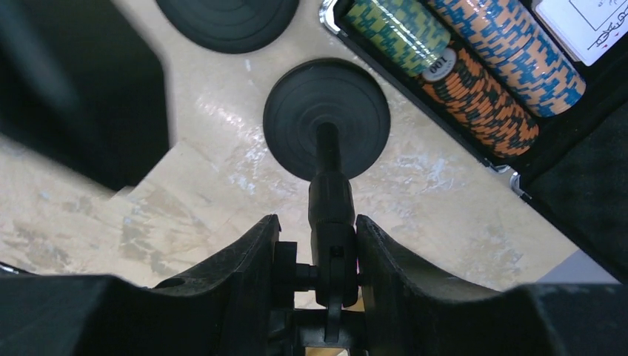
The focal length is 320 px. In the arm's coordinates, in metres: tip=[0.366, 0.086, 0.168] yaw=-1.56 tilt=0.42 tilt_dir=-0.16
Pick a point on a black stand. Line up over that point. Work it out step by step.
Black stand: pixel (331, 200)
Where the gripper would land: (315, 239)
Gap right in the picture ≈ 0.009 m
Gap up in the picture ≈ 0.014 m
Picture right, in the arm's axes = (cos(yaw), sin(yaw)) = (cos(-1.56), sin(-1.56)) = (0.011, -1.000)
Picture up, in the arm's axes = (-sin(yaw), cos(yaw)) = (1.000, 0.011)
Move = gap right * picture right + gap up * picture up = 0.009 * (0.011, -1.000) + 0.014 * (1.000, 0.011) = (0.014, -0.009) m
Goal = tip + move = (0.366, 0.086) + (0.014, -0.009) = (0.380, 0.077) m
Distance to move = sqrt(0.014^2 + (-0.009)^2) = 0.017 m
Already lined up (within 0.02 m)? 0.017 < 0.02, so yes
